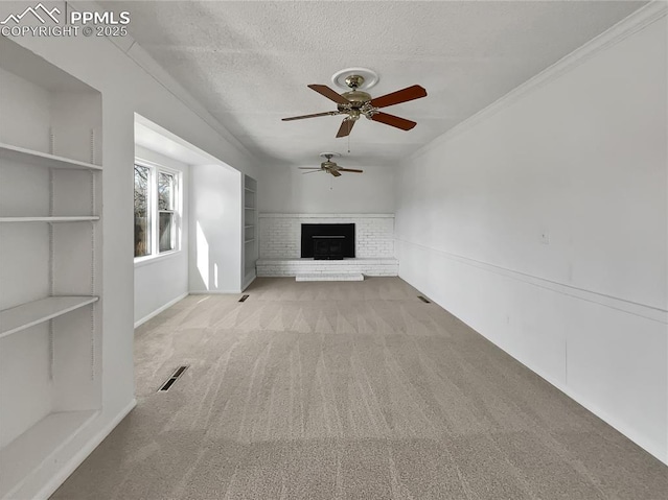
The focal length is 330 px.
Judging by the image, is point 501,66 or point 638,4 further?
point 501,66

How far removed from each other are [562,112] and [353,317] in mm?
3199

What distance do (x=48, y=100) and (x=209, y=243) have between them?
4124 mm

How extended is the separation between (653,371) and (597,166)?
1.36 metres

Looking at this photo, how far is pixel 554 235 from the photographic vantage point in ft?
9.06

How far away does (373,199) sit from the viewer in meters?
8.36

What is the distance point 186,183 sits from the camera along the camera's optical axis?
5.74 metres

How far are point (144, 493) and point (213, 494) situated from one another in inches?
13.5

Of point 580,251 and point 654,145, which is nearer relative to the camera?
point 654,145

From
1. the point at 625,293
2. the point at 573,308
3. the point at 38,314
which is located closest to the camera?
the point at 38,314

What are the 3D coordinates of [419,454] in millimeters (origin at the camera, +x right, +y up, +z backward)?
(493, -1179, -1923)

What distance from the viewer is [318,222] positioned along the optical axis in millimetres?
8242

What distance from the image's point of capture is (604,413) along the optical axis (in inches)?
89.4

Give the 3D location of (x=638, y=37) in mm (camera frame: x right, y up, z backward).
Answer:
(1869, 1310, -2058)

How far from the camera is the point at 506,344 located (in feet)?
11.3

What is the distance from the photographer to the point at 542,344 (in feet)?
9.56

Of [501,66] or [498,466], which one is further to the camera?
[501,66]

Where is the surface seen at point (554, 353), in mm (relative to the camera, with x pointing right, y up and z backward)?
(1820, -855, -2763)

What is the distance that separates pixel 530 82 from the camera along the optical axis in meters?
2.97

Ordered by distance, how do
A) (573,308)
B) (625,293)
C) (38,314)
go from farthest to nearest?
1. (573,308)
2. (625,293)
3. (38,314)

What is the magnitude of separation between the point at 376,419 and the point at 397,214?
6.28 meters

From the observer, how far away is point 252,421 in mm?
2231

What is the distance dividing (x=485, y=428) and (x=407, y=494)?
80 centimetres
